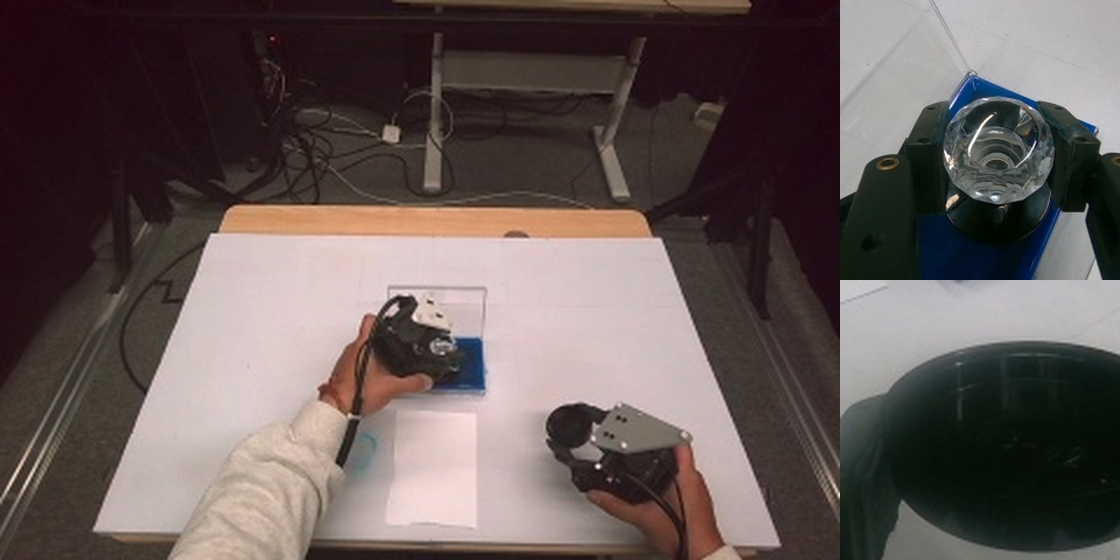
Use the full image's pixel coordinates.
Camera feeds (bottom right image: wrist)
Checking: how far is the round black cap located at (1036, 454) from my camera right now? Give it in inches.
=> It's 3.4 inches away.
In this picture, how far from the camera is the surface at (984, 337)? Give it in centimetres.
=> Estimated at 19.3 centimetres.
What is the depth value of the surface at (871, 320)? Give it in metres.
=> Somewhere near 0.185 metres.
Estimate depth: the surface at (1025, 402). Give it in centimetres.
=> About 9.3 centimetres.
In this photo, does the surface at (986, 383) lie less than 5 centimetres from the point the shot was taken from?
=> No.
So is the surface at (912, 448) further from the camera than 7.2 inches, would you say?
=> No.
